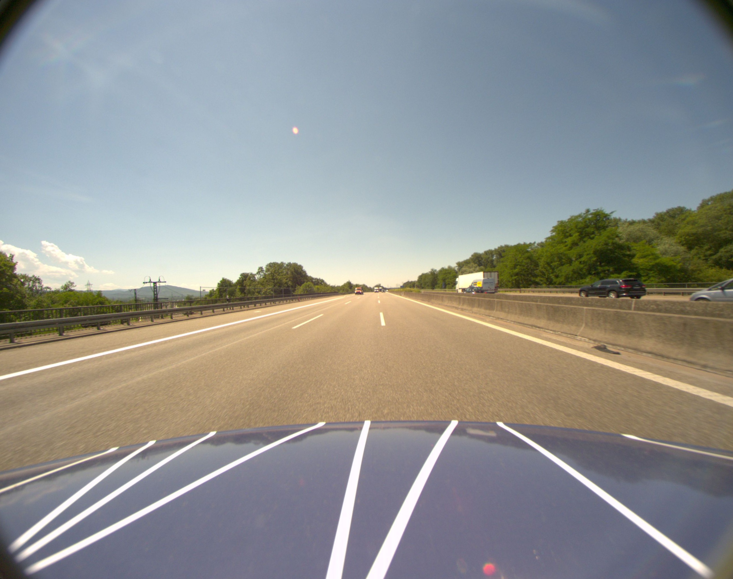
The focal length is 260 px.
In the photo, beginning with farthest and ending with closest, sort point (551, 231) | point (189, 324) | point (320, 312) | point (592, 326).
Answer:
point (551, 231)
point (320, 312)
point (189, 324)
point (592, 326)

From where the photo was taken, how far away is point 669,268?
3551 cm

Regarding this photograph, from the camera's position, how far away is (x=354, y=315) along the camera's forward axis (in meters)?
16.4

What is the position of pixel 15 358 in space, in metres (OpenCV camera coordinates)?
(-9.95, 1.87, 7.28)

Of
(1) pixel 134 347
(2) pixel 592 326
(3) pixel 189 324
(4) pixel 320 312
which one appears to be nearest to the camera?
(2) pixel 592 326

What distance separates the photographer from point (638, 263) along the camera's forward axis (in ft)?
117

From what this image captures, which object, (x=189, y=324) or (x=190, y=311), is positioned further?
(x=190, y=311)

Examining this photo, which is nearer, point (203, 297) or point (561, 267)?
point (203, 297)

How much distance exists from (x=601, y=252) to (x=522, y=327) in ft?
135

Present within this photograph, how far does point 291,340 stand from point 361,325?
401 centimetres

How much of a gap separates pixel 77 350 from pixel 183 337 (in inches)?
107

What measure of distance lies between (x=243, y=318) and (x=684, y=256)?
6771 centimetres

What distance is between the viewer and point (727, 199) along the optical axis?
5434 cm

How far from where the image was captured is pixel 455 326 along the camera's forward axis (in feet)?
34.6

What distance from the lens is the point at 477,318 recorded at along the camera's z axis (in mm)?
12927

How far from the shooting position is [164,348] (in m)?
8.12

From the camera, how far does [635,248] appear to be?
121ft

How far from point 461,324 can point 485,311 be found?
2735mm

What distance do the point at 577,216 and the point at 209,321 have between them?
5601 cm

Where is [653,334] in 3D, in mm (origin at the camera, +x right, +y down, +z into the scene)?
(5672, 843, 5120)

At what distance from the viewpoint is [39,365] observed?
643 centimetres

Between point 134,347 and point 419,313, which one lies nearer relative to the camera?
point 134,347

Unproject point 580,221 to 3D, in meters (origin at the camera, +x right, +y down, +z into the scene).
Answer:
(35.77, -11.92, 43.30)
